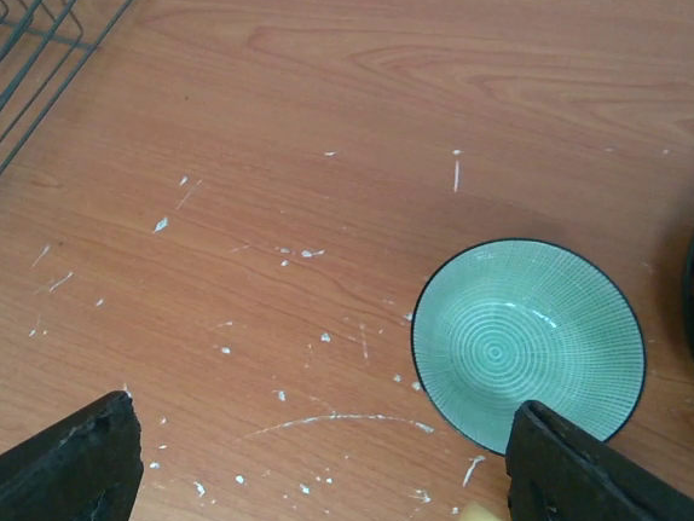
To line up with the blue-green bowl near (x=525, y=343), the gripper must shift right.
For the fingertips to be even with the blue-green bowl near (x=525, y=343), the arm must advance 15.3 centimeters.
